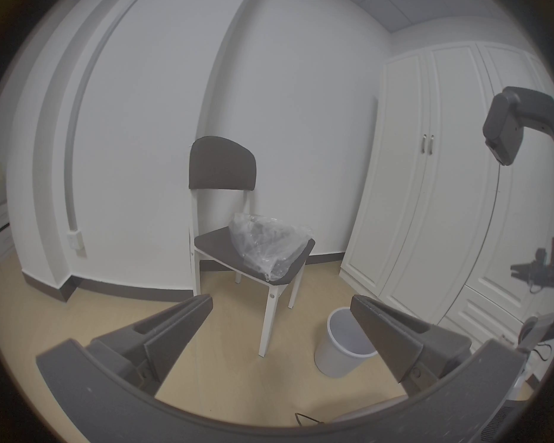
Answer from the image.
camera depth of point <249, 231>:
0.468 m.
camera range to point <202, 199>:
0.826 m.
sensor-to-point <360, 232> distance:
1.011 m.
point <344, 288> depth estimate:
1.025 m.
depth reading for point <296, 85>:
0.786 m.
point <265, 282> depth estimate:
0.389 m.
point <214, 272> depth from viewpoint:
0.985 m.
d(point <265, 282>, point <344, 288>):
0.898 m.
